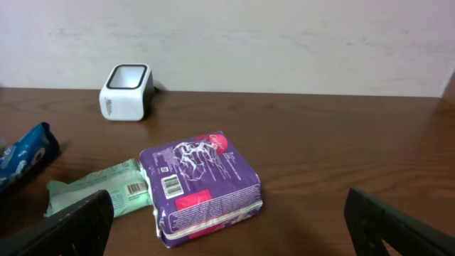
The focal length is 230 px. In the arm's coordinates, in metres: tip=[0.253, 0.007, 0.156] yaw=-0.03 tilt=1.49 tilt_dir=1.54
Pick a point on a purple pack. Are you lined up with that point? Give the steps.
Purple pack: pixel (204, 185)
Going straight down, the gripper lands: below the picture
Gap right in the picture ≈ -0.023 m
Gap up in the picture ≈ 0.113 m
Picture right, in the arm's axes = (cos(yaw), sin(yaw)) = (cos(-0.03), sin(-0.03)) = (1.000, -0.030)
Picture up, in the arm's axes = (-sin(yaw), cos(yaw)) = (0.030, 1.000)
Move = gap right · picture right + gap up · picture up = -0.023 · (1.000, -0.030) + 0.113 · (0.030, 1.000) = (-0.020, 0.114) m
Target = tip + move = (0.253, 0.007) + (-0.020, 0.114) = (0.233, 0.121) m
Distance to move = √((-0.020)² + 0.114²) = 0.116 m
Lined up (within 0.02 m)? 0.116 ≥ 0.02, so no
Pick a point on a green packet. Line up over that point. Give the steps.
Green packet: pixel (121, 178)
Going straight down, the gripper lands: below the picture
Gap right in the picture ≈ -0.132 m
Gap up in the picture ≈ 0.151 m
Picture right, in the arm's axes = (cos(yaw), sin(yaw)) = (cos(-0.03), sin(-0.03)) = (1.000, -0.030)
Picture up, in the arm's axes = (-sin(yaw), cos(yaw)) = (0.030, 1.000)
Move = gap right · picture right + gap up · picture up = -0.132 · (1.000, -0.030) + 0.151 · (0.030, 1.000) = (-0.127, 0.155) m
Target = tip + move = (0.253, 0.007) + (-0.127, 0.155) = (0.126, 0.162) m
Distance to move = √((-0.127)² + 0.155²) = 0.200 m
Lined up already (within 0.02 m)? 0.200 ≥ 0.02, so no
